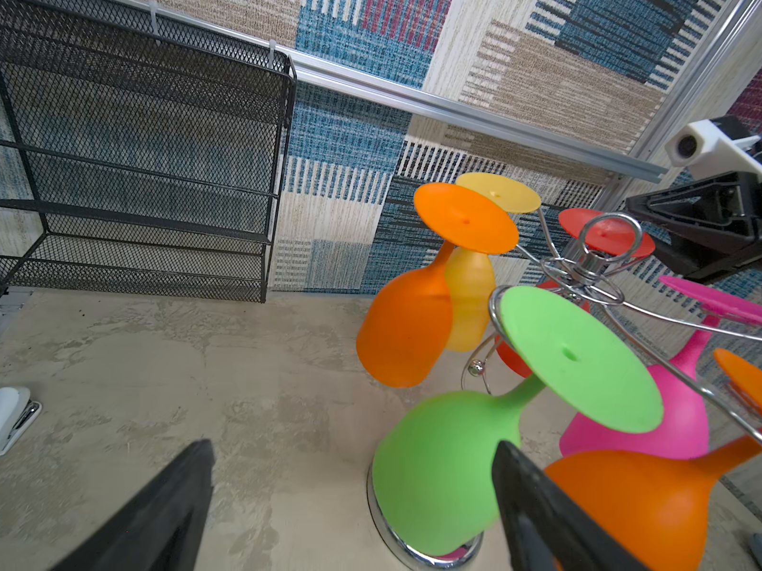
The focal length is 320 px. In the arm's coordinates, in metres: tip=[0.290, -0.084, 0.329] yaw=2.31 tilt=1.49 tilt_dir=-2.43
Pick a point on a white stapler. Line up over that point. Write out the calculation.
White stapler: at (3, 420)
Where the gripper would land: below the picture
Error right in the picture ~ -0.290 m
Error up in the picture ~ 0.159 m
Picture right, in the arm's axes = (cos(yaw), sin(yaw)) = (cos(2.31), sin(2.31)) = (-0.674, 0.739)
Picture up, in the arm's axes = (-sin(yaw), cos(yaw)) = (-0.739, -0.674)
Move = error right * picture right + error up * picture up = -0.290 * (-0.674, 0.739) + 0.159 * (-0.739, -0.674) = (0.078, -0.321) m
New position = tip + move = (0.290, -0.084) + (0.078, -0.321) = (0.368, -0.405) m
Distance to move = sqrt(0.078**2 + (-0.321)**2) = 0.330 m
Lined up before moving (within 0.02 m)? 0.330 >= 0.02, so no
